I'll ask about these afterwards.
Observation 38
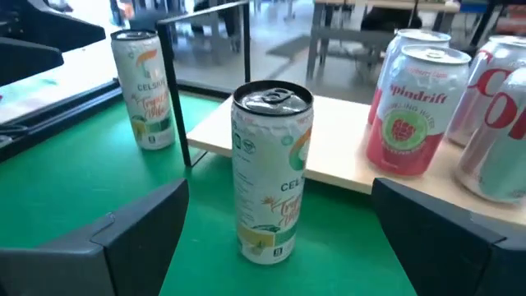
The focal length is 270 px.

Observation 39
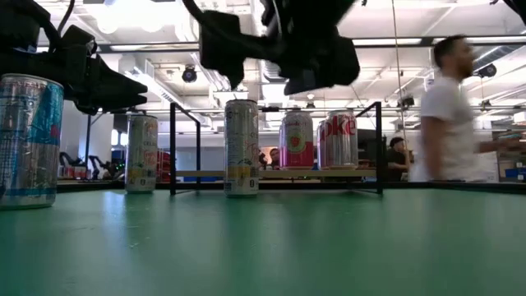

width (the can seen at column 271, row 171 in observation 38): 0.051 meters
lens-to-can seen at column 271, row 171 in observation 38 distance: 0.180 meters
